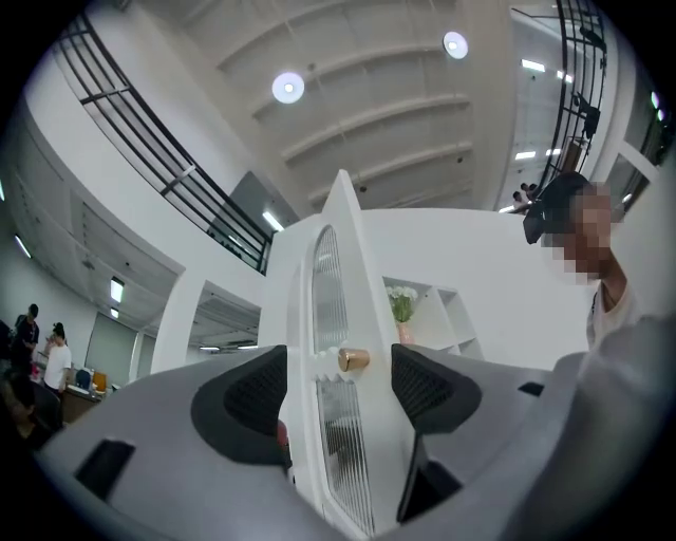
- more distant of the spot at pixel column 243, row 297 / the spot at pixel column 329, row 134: The spot at pixel column 329, row 134
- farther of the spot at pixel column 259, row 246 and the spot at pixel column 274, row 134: The spot at pixel column 274, row 134
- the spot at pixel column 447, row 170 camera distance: 380 centimetres
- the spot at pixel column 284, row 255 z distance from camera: 208 centimetres
